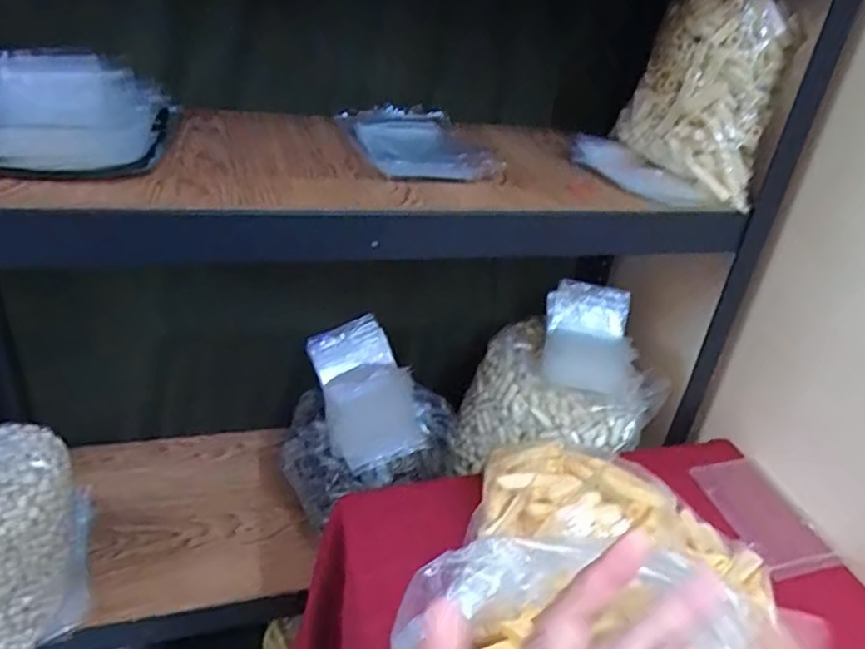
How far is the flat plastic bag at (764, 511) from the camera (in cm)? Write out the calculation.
Edges: (690, 471), (840, 564)
Actual size ≈ 19.7 cm
Apparent size = √((840 - 690)² + (564 - 471)²) = 176 px
Focal length ≈ 620 px
Depth = focal length × actual size / apparent size = 620 × 19.7 / 176 = 69.4 cm
